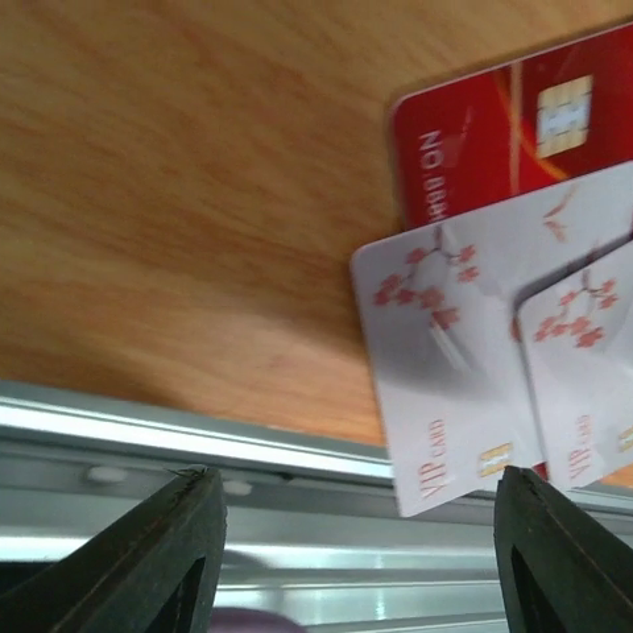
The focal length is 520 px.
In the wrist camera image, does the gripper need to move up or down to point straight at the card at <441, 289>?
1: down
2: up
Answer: 2
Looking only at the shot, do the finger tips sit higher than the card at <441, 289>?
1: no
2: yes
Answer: 1
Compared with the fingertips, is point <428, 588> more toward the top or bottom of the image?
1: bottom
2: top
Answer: 1
